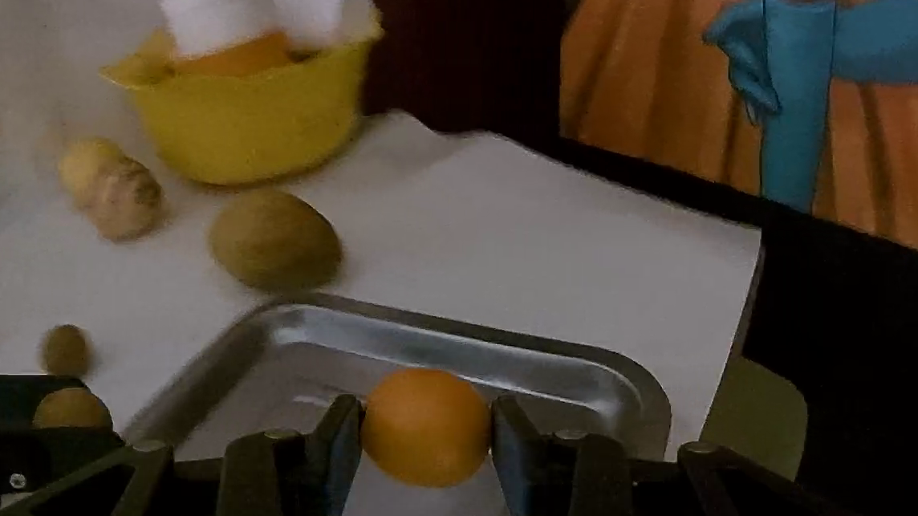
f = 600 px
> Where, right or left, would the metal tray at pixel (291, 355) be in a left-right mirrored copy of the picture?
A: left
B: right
B: right
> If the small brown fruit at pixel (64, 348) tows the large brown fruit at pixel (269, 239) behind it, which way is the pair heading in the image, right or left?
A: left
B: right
A: left
